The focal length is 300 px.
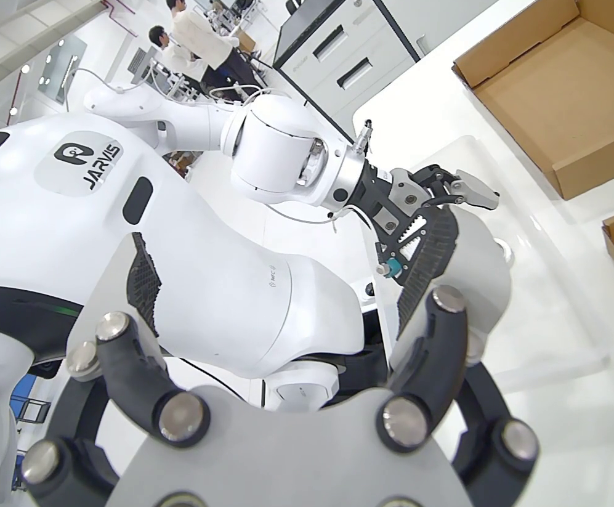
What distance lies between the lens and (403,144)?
23.96 inches

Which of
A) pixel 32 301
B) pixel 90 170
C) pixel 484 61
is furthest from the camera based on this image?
pixel 484 61

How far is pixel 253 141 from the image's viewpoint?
281mm

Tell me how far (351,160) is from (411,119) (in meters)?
0.42

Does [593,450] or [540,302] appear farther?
[540,302]

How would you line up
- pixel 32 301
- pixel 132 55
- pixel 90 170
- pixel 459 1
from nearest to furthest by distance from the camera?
pixel 32 301 → pixel 90 170 → pixel 459 1 → pixel 132 55

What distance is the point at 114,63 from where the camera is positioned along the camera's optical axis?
4853 millimetres

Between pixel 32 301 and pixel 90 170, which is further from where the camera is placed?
pixel 90 170

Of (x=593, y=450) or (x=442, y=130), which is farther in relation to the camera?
(x=442, y=130)

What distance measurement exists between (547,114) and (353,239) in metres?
1.11

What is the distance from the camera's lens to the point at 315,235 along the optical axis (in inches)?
68.62

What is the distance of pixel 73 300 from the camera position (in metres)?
0.27

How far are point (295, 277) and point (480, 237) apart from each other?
0.43 m

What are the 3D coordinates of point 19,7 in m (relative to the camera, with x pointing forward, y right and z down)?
(3.848, -4.642, -3.913)

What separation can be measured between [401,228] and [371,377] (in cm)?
38.6

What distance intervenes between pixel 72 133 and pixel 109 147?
0.04 m

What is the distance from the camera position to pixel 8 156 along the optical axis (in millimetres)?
267

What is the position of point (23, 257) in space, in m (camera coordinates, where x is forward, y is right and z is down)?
(0.244, -0.247, 0.005)

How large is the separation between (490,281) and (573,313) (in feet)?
1.13

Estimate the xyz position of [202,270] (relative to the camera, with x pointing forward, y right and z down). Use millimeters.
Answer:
(384, -138, 23)

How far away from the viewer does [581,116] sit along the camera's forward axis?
1.240ft

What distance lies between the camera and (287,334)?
471 millimetres

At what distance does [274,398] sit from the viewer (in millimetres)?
544
